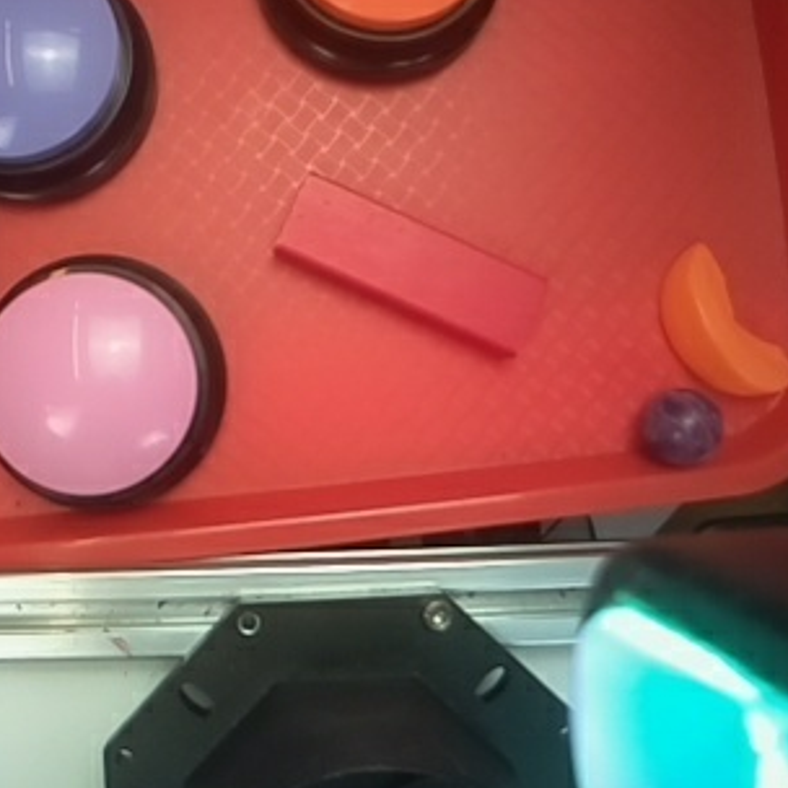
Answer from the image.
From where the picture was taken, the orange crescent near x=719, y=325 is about 30 centimetres away.
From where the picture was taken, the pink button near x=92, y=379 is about 27 centimetres away.
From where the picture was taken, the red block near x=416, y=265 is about 29 centimetres away.
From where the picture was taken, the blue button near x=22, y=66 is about 27 centimetres away.
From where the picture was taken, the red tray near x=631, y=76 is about 30 centimetres away.
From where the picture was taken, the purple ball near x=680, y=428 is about 29 centimetres away.
